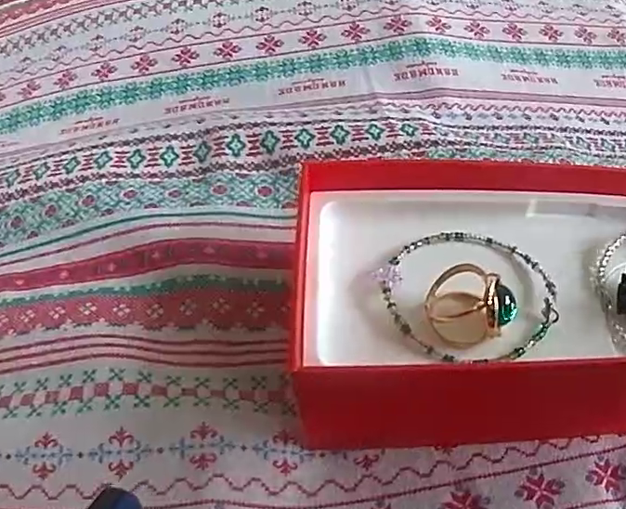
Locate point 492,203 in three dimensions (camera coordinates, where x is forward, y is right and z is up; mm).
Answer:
(218, 70, 21)

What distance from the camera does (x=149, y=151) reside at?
291 mm

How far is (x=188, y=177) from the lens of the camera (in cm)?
28.0

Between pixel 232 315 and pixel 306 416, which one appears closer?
pixel 306 416

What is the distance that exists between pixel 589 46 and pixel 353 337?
31.7 cm

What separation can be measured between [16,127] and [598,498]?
1.284ft

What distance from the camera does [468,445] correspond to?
19.4cm

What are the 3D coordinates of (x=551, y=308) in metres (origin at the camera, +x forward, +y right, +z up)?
(0.188, 0.083, -0.018)

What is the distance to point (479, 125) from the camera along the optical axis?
0.313 meters

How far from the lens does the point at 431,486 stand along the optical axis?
0.183 meters

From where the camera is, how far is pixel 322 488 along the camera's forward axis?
0.188 m

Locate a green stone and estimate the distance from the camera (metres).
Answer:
[475,304], 0.184 metres

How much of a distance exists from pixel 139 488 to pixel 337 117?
8.38 inches

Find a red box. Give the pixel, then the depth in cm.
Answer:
(525,399), 16.7 cm

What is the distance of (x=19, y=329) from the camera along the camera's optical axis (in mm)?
221

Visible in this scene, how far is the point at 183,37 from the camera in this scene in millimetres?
371

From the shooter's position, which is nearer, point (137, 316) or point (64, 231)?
point (137, 316)

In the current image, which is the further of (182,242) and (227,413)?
(182,242)
